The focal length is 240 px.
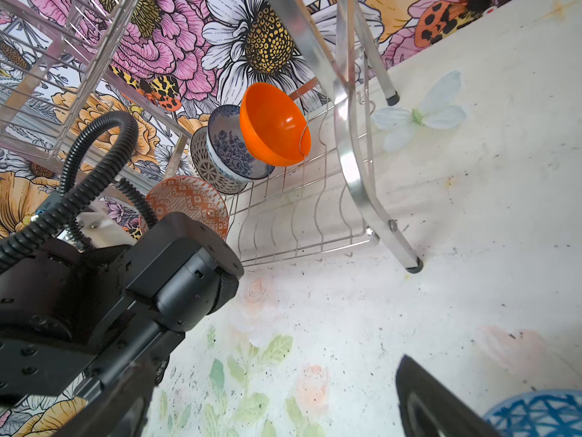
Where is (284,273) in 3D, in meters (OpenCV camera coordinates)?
(-0.010, 0.075, 0.348)

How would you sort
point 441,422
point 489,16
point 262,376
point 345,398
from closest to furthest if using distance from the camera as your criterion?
1. point 441,422
2. point 345,398
3. point 262,376
4. point 489,16

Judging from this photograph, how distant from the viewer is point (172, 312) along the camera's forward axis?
16.4 cm

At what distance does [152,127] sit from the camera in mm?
609

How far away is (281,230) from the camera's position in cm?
38.9

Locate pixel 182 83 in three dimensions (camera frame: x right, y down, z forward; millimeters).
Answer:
(-222, -253, 493)

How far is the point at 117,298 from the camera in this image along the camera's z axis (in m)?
0.144

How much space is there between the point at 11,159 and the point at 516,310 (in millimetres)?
983

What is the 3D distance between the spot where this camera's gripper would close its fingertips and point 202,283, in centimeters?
9.5

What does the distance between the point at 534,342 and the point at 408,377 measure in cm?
16.8

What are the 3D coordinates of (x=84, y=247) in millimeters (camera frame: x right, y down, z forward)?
(-186, 24, 205)

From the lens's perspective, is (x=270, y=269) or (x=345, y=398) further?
(x=270, y=269)

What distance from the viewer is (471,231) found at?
0.236 m

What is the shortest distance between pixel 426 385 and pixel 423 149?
0.281 m

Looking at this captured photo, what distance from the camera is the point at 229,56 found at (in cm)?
43.6

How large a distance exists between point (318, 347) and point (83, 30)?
2.046 feet

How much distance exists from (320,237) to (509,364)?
0.680 feet

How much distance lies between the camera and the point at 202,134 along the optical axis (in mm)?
379

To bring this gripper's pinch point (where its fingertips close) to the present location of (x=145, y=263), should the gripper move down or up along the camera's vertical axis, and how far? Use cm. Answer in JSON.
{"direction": "up", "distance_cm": 2.8}

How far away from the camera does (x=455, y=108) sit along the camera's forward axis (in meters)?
0.301

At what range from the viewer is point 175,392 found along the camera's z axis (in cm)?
38.0

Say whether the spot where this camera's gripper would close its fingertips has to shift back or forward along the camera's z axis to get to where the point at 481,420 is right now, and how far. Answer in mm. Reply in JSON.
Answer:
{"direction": "back", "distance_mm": 28}

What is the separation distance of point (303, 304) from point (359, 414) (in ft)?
0.389

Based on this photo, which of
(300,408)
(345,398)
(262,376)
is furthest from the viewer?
(262,376)

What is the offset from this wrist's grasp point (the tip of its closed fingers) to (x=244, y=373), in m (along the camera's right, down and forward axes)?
(-0.056, 0.141, 0.225)

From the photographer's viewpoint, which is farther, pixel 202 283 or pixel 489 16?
pixel 489 16
